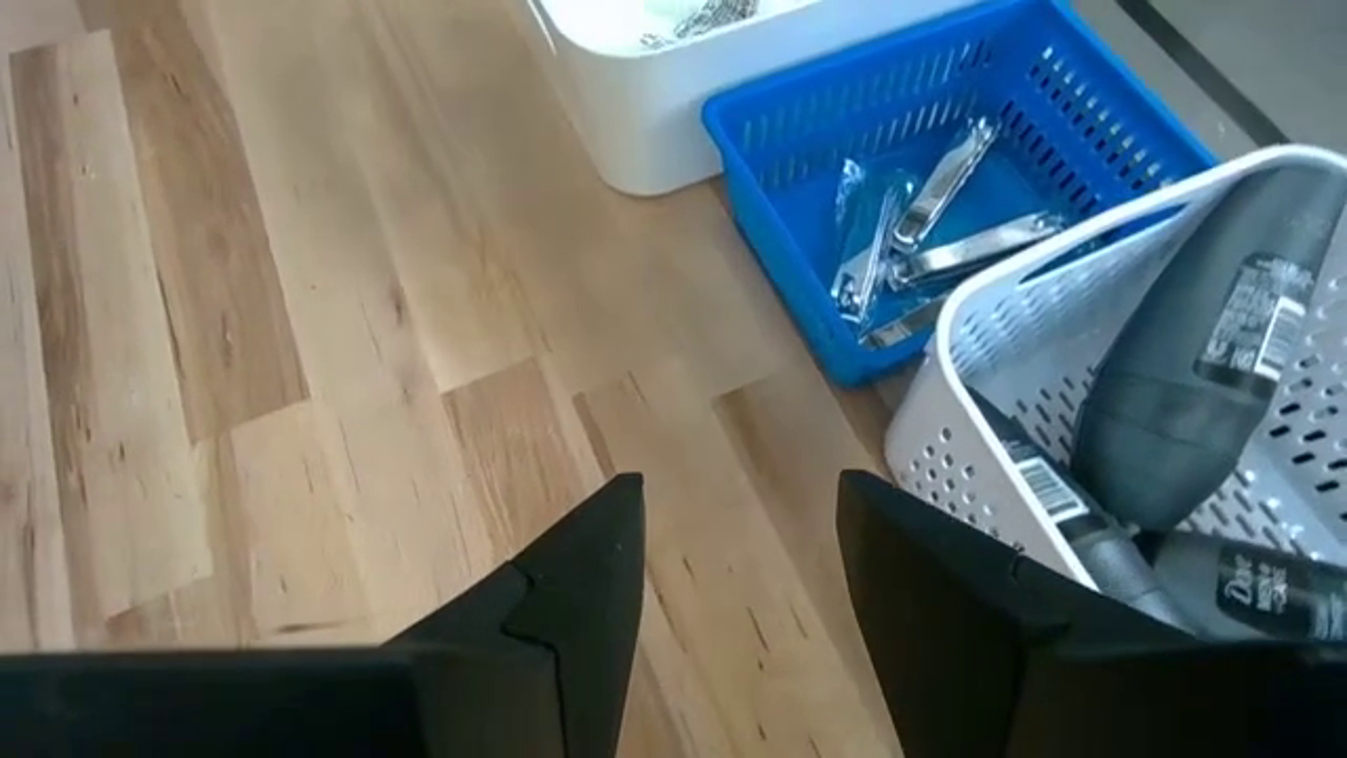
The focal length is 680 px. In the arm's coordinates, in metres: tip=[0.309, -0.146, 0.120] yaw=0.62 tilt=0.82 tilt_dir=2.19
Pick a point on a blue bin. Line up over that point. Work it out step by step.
Blue bin: at (800, 146)
Going straight down, the gripper lands at: (722, 607)
Gap right in the picture ~ 0.035 m
Gap up in the picture ~ 0.171 m
Picture right, in the arm's axes = (cos(yaw), sin(yaw)) = (cos(0.62), sin(0.62)) = (0.814, 0.581)
Picture up, in the arm's axes = (-sin(yaw), cos(yaw)) = (-0.581, 0.814)
Move = gap right * picture right + gap up * picture up = 0.035 * (0.814, 0.581) + 0.171 * (-0.581, 0.814) = (-0.071, 0.160) m
Goal = tip + move = (0.309, -0.146) + (-0.071, 0.160) = (0.238, 0.014) m
Distance to move = sqrt((-0.071)**2 + 0.160**2) = 0.175 m
Lined up to begin with (within 0.02 m)? 0.175 >= 0.02, so no
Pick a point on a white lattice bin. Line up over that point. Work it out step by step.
White lattice bin: at (990, 380)
Going straight down, the gripper lands at: (722, 607)
Gap right in the picture ~ 0.099 m
Gap up in the picture ~ 0.077 m
Picture right, in the arm's axes = (cos(yaw), sin(yaw)) = (cos(0.62), sin(0.62)) = (0.814, 0.581)
Picture up, in the arm's axes = (-sin(yaw), cos(yaw)) = (-0.581, 0.814)
Move = gap right * picture right + gap up * picture up = 0.099 * (0.814, 0.581) + 0.077 * (-0.581, 0.814) = (0.036, 0.120) m
Goal = tip + move = (0.309, -0.146) + (0.036, 0.120) = (0.345, -0.026) m
Distance to move = sqrt(0.036**2 + 0.120**2) = 0.125 m
Lined up to begin with (within 0.02 m)? 0.125 >= 0.02, so no
